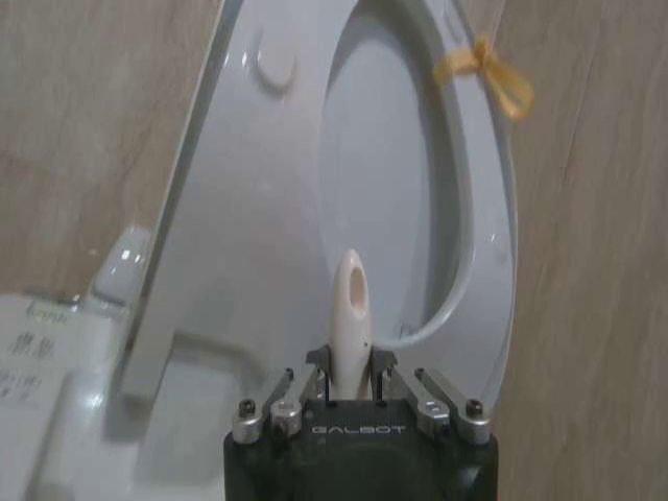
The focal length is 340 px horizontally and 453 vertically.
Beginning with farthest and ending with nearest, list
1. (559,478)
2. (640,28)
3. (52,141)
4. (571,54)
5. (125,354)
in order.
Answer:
1. (571,54)
2. (640,28)
3. (559,478)
4. (52,141)
5. (125,354)

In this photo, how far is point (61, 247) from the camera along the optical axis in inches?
18.13

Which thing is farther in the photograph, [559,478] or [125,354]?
[559,478]

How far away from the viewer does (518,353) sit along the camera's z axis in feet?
2.221

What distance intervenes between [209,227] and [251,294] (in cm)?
4.7

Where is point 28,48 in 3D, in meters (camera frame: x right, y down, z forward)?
(-0.393, -0.198, 0.434)

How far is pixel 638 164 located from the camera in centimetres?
59.2

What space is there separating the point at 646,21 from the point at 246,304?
852mm

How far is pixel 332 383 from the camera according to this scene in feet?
0.612

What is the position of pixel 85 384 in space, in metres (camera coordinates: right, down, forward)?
(-0.189, 0.073, 0.254)

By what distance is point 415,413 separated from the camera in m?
0.133

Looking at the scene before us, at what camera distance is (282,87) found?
0.836 ft

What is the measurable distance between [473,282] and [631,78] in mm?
565

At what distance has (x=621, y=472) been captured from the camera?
0.509m

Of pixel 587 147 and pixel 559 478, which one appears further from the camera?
pixel 587 147

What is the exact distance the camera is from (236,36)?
9.49 inches

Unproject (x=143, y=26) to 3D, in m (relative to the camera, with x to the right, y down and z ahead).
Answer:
(-0.285, -0.255, 0.500)

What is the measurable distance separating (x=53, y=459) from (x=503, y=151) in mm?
510

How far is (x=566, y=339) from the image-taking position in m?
0.613

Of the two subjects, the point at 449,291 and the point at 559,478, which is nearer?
the point at 449,291

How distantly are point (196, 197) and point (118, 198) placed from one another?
35.2cm

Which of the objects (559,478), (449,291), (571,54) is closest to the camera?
(449,291)

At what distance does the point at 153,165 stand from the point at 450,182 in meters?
0.434
